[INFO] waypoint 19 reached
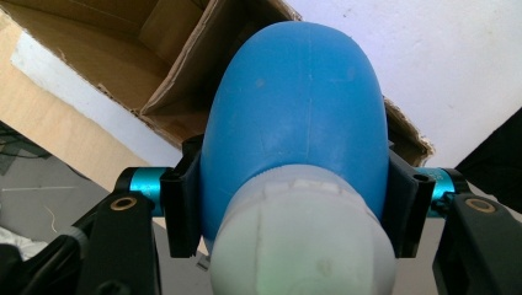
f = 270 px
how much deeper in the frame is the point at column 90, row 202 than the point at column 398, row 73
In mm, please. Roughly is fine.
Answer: approx. 870 mm
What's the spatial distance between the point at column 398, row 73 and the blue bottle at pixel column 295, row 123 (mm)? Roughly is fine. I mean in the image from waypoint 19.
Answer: approx. 275 mm
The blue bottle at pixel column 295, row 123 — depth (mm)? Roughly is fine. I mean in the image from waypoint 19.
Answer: approx. 77 mm
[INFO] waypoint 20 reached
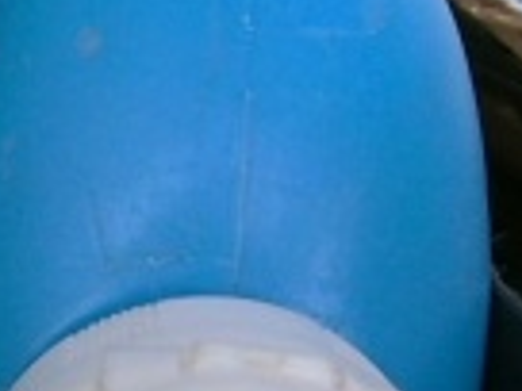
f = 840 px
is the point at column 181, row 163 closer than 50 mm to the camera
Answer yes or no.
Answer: no
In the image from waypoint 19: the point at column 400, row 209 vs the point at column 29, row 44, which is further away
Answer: the point at column 29, row 44
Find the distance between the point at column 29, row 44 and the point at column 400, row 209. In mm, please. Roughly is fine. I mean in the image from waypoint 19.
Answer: approx. 416 mm
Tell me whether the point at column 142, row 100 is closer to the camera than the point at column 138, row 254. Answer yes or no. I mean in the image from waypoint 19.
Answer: no
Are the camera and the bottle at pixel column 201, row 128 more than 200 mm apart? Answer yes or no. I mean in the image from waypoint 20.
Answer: no
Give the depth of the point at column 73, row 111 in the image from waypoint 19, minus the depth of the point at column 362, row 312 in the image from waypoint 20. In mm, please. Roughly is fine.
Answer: 269 mm
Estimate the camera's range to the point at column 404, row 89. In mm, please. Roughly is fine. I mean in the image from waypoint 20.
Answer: approx. 87 mm
